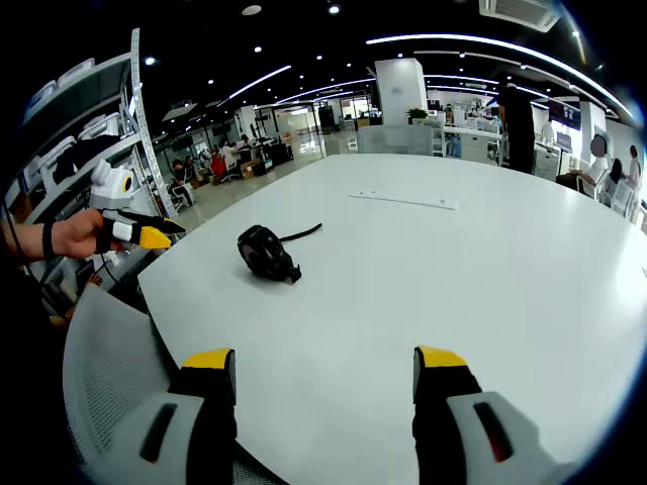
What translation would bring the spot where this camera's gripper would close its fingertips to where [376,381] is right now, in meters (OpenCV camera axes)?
(0.048, 0.077, 0.065)

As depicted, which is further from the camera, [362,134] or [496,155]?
[496,155]

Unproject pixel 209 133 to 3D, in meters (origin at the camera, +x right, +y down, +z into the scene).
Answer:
(-3.443, -3.409, 4.906)

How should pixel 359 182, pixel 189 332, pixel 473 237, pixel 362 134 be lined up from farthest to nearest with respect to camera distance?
pixel 362 134, pixel 359 182, pixel 473 237, pixel 189 332

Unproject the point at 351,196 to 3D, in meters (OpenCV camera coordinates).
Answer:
(0.070, -0.155, 0.605)

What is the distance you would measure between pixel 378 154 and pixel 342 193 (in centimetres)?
59.7

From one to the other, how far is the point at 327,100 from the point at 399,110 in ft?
7.106

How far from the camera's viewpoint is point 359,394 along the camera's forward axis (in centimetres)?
18.2

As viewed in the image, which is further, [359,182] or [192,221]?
[192,221]

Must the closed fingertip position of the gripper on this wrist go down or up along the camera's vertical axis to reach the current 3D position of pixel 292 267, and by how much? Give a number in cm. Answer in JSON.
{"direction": "up", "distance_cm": 3.3}

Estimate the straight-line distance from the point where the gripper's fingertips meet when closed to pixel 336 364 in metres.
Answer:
0.115

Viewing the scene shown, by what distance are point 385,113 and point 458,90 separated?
8.299 feet

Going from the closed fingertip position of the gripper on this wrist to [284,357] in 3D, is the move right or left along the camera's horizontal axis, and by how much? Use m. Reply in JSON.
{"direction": "left", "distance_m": 0.056}

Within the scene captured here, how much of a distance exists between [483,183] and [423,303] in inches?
23.57

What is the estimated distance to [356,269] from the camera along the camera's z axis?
346 mm

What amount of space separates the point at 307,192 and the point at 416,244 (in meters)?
0.437

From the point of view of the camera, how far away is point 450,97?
12.877 feet

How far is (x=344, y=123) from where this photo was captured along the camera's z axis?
5136 mm

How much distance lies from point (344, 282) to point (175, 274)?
422 mm

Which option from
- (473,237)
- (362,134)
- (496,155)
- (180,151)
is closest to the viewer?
(473,237)

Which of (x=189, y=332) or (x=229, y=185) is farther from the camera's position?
(x=229, y=185)

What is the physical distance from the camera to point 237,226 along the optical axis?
0.582 meters

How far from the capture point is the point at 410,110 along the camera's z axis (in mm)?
2809

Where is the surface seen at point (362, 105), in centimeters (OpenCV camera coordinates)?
(97.6, -400.1, 488.8)

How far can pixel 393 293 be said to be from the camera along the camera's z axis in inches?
11.35

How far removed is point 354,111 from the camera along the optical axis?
4.937 m

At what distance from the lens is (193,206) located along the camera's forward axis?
361.3 cm
